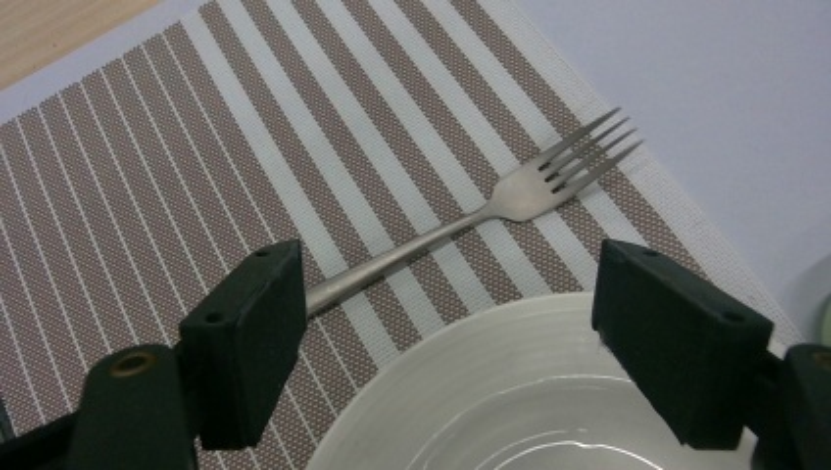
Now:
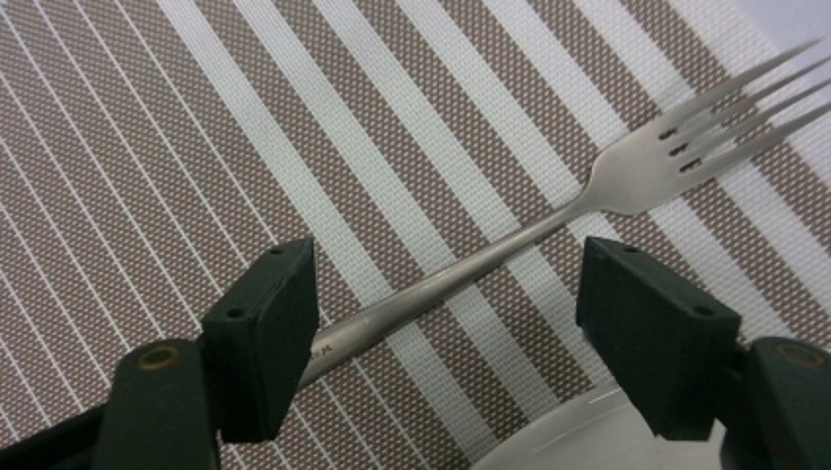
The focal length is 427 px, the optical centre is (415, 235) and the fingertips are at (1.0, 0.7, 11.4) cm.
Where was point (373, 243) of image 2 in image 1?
[338, 235]
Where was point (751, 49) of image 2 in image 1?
[593, 108]
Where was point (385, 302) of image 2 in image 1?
[341, 276]
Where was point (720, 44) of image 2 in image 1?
[575, 104]
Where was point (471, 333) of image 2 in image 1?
[403, 302]
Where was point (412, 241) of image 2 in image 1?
[366, 235]
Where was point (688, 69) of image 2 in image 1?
[556, 121]
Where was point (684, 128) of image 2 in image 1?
[555, 162]
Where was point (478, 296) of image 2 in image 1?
[410, 275]
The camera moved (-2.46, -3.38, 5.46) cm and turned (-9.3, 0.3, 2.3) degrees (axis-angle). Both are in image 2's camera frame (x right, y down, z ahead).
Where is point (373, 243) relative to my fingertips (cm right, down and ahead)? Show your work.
Match in image 1: (338, 235)
Lens distortion: small
Without the rotation = (338, 235) rotated by (9.3, -0.3, -2.3) degrees = (333, 168)
Shift in y = 168 - 243 = -75 px
Pixels from centre = 168 - 235 = -67 px
Depth = (focal length · move down - pixels from centre · move ahead) / shift = (427 · (-3.38) - (-67) · 5.46) / (-75) = (-1443.26 - (-365.82)) / (-75) = -1077.44 / (-75) = 14.4 cm
Right of the camera = (x - centre x) · depth / focal length = (373 - 415) · 14.4 / 427 = -1.4 cm
Down from the camera = (y - centre y) · depth / focal length = (243 - 235) · 14.4 / 427 = 0.3 cm
Offset = (right, down, depth) - fingertips = (-1.4, 0.3, 14.4) - (1.0, 0.7, 11.4) = (-2.4, -0.4, 3.0) cm
Would the fingertips close on that exact spot? no
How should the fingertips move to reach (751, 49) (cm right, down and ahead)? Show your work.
Match in image 1: (593, 108)
Lens distortion: small
Without the rotation = (593, 108) rotated by (9.3, -0.3, -2.3) degrees = (595, 21)
Shift in x = 595 - 751 = -156 px
Pixels from centre = 595 - 415 = 180 px
Depth = (focal length · move right - pixels from centre · move ahead) / shift = (427 · (-2.46) - 180 · 5.46) / (-156) = (-1050.42 - 982.8) / (-156) = -2033.22 / (-156) = 13.0 cm
Right of the camera = (x - centre x) · depth / focal length = (751 - 415) · 13.0 / 427 = 10.2 cm
Down from the camera = (y - centre y) · depth / focal length = (49 - 235) · 13.0 / 427 = -5.7 cm
Offset = (right, down, depth) - fingertips = (10.2, -5.7, 13.0) - (1.0, 0.7, 11.4) = (9.2, -6.4, 1.6) cm
Would the fingertips close on that exact spot? no
